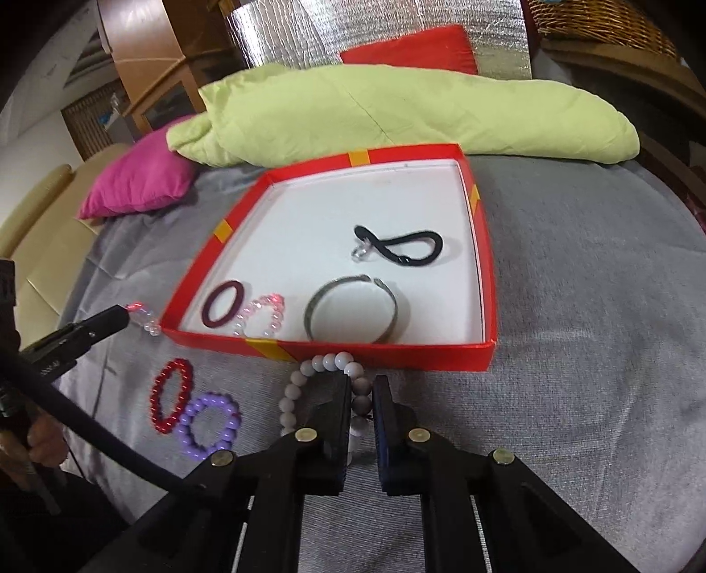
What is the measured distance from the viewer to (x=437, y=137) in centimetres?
32.4

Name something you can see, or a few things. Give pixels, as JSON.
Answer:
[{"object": "silver bangle", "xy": [352, 309]}, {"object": "black hair tie", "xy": [407, 251]}, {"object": "red bead bracelet", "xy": [171, 395]}, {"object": "white bead bracelet", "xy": [309, 369]}]

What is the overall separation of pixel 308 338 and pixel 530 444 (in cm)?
14.9

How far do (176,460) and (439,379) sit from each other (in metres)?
0.198

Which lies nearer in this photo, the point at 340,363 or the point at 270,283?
the point at 340,363

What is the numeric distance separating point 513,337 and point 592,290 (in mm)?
85

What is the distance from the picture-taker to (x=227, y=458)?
2.52 inches

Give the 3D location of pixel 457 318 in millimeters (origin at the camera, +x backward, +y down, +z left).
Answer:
(-157, 19, -63)

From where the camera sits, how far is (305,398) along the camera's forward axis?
14.8cm

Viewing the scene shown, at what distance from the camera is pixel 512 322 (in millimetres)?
148

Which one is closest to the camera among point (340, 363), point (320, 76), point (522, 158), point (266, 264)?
point (340, 363)

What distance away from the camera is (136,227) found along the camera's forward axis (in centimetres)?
52.7

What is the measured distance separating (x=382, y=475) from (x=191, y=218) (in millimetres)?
556

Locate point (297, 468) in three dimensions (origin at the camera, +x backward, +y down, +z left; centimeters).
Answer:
(-6.5, 5.2, 1.6)

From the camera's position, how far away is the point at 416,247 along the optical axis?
0.206 meters

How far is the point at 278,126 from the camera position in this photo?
1.212 feet

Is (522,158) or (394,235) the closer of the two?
(394,235)

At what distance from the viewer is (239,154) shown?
1.342 feet
